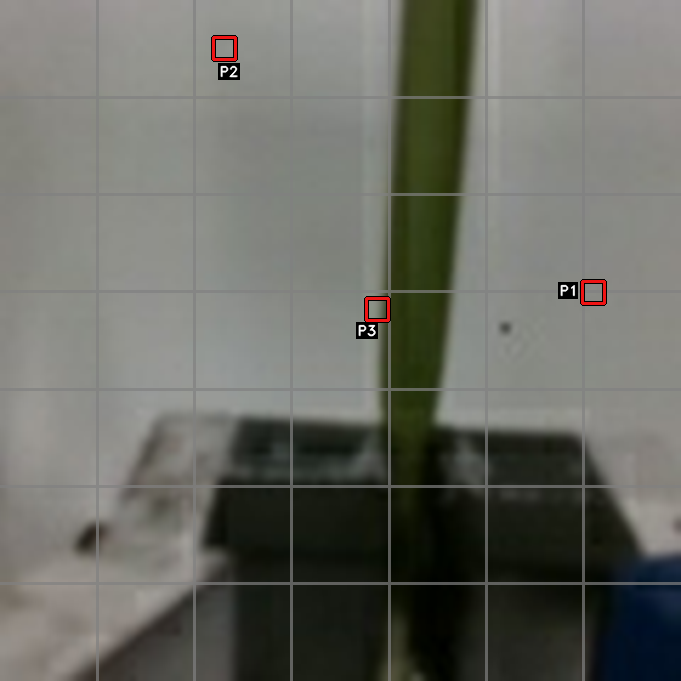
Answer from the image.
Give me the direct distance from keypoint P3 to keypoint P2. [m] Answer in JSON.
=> {"answer_m": 0.089}
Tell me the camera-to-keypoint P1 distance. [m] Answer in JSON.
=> {"answer_m": 0.272}
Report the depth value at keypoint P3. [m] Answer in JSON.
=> {"answer_m": 0.274}
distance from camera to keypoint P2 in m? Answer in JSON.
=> {"answer_m": 0.241}
